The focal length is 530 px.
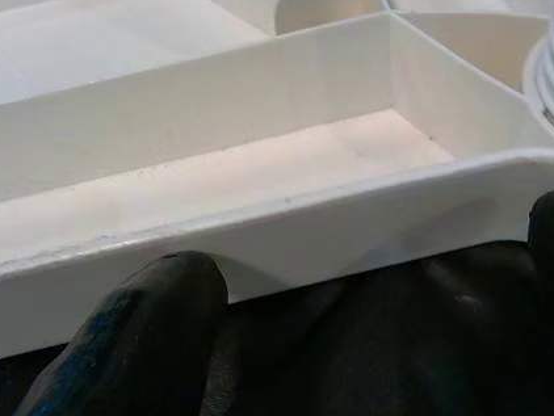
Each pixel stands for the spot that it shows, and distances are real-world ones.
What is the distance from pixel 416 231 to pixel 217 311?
4.6 centimetres

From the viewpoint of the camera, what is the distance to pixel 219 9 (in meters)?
0.221

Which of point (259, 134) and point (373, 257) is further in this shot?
point (259, 134)

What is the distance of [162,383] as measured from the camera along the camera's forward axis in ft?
0.240

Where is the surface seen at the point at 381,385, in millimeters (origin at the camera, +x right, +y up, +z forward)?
(21, -36, 108)

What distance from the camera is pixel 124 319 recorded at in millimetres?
72

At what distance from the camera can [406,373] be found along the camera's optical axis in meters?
0.109

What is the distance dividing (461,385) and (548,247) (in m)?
0.036

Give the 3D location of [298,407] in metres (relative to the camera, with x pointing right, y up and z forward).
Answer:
(0.005, -0.041, 0.110)

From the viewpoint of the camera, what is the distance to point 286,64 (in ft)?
0.494

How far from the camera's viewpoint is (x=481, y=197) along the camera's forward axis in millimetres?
102

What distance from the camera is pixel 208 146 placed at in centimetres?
16.2

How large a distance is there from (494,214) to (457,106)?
1.52 inches

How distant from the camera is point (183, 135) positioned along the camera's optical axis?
159 mm

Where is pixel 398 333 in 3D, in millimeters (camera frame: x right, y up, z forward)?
(26, -27, 115)

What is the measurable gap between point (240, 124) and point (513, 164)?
8.7 centimetres

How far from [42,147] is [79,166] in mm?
11

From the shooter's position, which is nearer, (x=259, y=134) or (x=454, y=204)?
(x=454, y=204)

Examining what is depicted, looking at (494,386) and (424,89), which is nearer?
(494,386)

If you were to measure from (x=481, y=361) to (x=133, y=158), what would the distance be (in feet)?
0.351

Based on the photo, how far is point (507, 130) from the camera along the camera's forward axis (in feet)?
0.372
